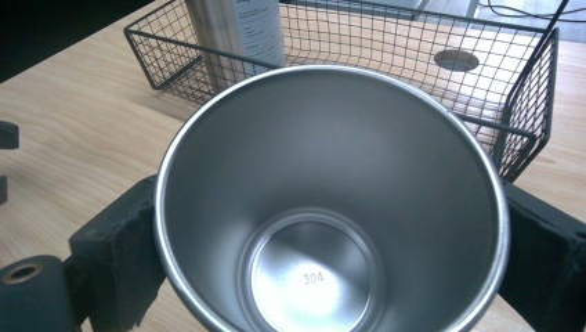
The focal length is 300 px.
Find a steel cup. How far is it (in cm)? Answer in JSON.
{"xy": [332, 208], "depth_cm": 11.8}
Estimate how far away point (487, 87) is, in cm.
32.0
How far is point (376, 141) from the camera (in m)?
0.095
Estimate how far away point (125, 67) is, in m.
0.422
